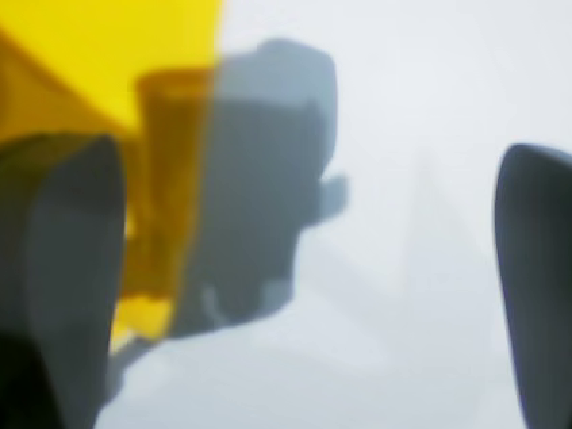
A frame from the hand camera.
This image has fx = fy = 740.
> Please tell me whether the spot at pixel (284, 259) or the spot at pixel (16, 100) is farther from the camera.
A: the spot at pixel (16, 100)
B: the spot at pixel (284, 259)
B
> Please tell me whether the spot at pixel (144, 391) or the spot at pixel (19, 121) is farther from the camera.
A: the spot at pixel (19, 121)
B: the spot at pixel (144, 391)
B
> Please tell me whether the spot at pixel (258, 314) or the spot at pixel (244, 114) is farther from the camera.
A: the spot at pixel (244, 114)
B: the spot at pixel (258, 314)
B
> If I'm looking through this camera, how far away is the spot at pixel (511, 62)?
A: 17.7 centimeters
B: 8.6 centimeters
A
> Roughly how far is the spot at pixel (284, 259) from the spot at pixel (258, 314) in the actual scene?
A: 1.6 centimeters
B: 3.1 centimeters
A
